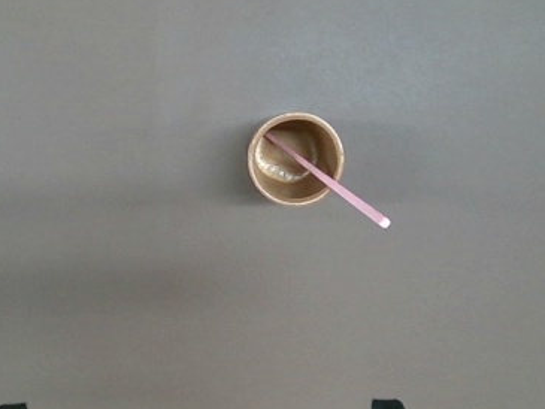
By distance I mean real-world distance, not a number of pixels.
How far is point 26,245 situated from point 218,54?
0.297 meters

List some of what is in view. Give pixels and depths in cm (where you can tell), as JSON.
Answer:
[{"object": "cup", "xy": [279, 175], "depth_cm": 59.9}, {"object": "chopstick", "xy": [345, 194]}]

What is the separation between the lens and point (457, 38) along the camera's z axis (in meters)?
0.606

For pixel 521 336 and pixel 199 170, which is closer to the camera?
pixel 199 170

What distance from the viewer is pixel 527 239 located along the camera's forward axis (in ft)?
2.107

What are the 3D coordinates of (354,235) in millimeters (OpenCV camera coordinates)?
(88, 33, 635)

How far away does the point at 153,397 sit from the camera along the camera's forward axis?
25.91 inches

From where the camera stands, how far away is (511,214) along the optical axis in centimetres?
63.7

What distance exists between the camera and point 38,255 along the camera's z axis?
0.627 m

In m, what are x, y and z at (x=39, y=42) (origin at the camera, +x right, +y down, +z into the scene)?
(-0.245, -0.171, 0.592)

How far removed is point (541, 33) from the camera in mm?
608

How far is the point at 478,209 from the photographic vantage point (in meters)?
0.635

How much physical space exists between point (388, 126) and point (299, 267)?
18.0 cm

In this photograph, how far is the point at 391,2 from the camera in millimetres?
598

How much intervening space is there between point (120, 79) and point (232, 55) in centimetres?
12.1

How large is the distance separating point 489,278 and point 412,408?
17.2 centimetres

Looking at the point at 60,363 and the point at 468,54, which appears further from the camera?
the point at 60,363
